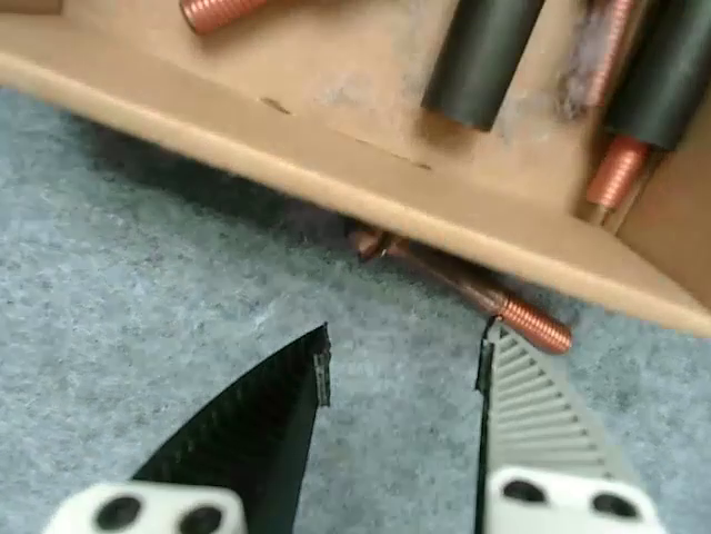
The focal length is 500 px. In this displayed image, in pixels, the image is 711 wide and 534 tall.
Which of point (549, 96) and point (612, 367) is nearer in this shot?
point (549, 96)

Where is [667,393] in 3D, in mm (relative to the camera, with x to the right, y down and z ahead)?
(97, 39, 156)

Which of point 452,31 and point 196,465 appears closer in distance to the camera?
point 196,465

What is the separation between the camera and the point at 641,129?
0.11 meters

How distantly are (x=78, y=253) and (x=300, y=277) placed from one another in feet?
0.21

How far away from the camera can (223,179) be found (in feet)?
0.44

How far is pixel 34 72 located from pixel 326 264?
0.08m

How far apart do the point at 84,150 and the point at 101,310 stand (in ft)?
0.15

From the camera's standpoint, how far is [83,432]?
0.16 m

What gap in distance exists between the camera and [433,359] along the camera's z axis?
153 millimetres

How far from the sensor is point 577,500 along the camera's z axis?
77mm

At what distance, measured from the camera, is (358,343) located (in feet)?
0.50

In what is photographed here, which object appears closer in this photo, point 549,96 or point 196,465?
point 196,465

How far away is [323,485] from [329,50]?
0.14m

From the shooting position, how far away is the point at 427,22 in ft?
0.39

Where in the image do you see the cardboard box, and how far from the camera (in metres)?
[334,167], 0.091 metres

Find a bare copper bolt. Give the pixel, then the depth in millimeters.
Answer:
[467,292], 137 millimeters

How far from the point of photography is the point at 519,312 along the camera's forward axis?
0.14 meters

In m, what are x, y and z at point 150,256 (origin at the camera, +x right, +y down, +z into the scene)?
(-0.058, -0.003, 0.142)
